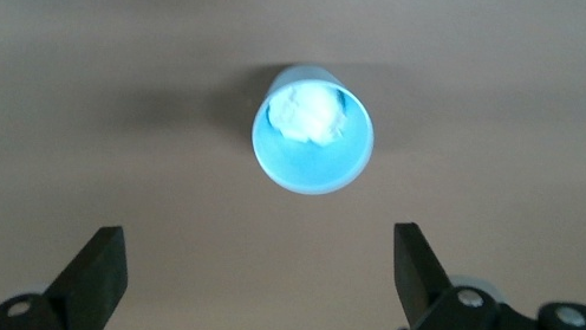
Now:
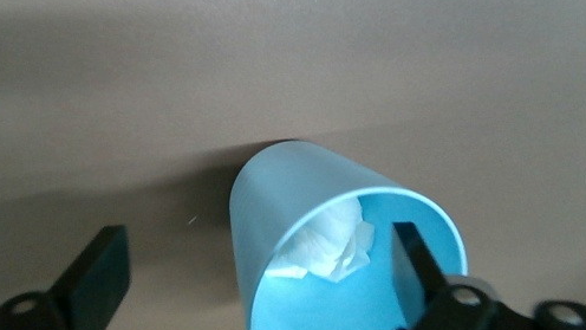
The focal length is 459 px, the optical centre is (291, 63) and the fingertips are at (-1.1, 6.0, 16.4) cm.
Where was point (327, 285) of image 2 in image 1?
[318, 148]
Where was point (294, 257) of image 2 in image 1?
[299, 125]
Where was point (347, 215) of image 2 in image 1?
[330, 107]
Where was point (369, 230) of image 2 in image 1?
[344, 119]
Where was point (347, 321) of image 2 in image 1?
[328, 169]
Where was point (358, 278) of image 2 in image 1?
[335, 147]
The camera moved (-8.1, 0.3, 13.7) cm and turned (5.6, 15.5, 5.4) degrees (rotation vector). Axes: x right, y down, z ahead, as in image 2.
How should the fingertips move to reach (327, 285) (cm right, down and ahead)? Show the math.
Match in image 1: (318, 148)
Lens distortion: small
With the camera's turn undone = (318, 148) rotated by (-5.6, -15.5, -5.4) degrees = (202, 201)
Shift in x = 202 - 327 = -125 px
Pixels from centre = 202 - 291 = -89 px
Depth = (focal length * move right - pixels from centre * move ahead) / shift = (459 * (-8.1) - (-89) * 13.7) / (-125) = (-3717.9 - (-1219.3)) / (-125) = -2498.6 / (-125) = 20.0 cm
Right of the camera = (x - centre x) * depth / focal length = (327 - 291) * 20.0 / 459 = 1.6 cm
Down from the camera = (y - centre y) * depth / focal length = (285 - 63) * 20.0 / 459 = 9.7 cm
From the fingertips = (right, down, depth) - fingertips = (1.6, 9.7, 20.0) - (-1.1, 6.0, 16.4) = (2.7, 3.7, 3.6) cm
Between the fingers? no
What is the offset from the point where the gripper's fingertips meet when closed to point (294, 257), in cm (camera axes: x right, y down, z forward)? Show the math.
Match in image 1: (299, 125)
Lens distortion: small
With the camera's turn undone = (299, 125) rotated by (-5.6, -15.5, -5.4) degrees = (180, 179)
Shift in x = 180 - 294 = -114 px
Pixels from centre = 180 - 291 = -111 px
Depth = (focal length * move right - pixels from centre * move ahead) / shift = (459 * (-8.1) - (-111) * 13.7) / (-114) = (-3717.9 - (-1520.7)) / (-114) = -2197.2 / (-114) = 19.3 cm
Right of the camera = (x - centre x) * depth / focal length = (294 - 291) * 19.3 / 459 = 0.1 cm
Down from the camera = (y - centre y) * depth / focal length = (257 - 63) * 19.3 / 459 = 8.2 cm
From the fingertips = (right, down, depth) - fingertips = (0.1, 8.2, 19.3) - (-1.1, 6.0, 16.4) = (1.2, 2.2, 2.9) cm
Between the fingers? no
